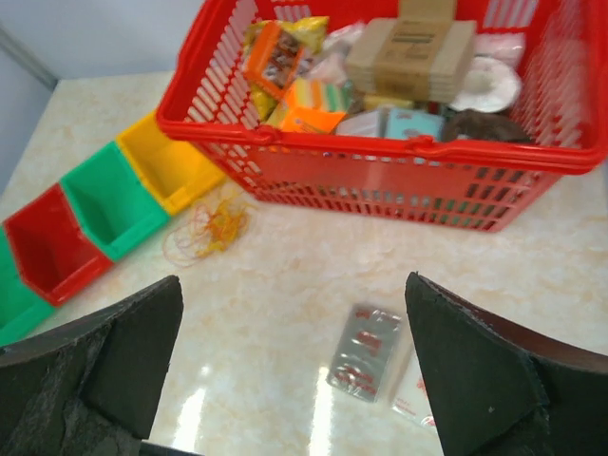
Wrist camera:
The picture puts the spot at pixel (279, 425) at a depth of 488 millimetres.
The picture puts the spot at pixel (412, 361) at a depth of 463 millimetres.
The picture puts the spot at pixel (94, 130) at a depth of 800 millimetres.
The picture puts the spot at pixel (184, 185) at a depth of 623 millimetres.
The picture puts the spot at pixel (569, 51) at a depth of 385 millimetres.
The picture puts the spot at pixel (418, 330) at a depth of 134 millimetres.
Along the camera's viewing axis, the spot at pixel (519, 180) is 358 millimetres out.
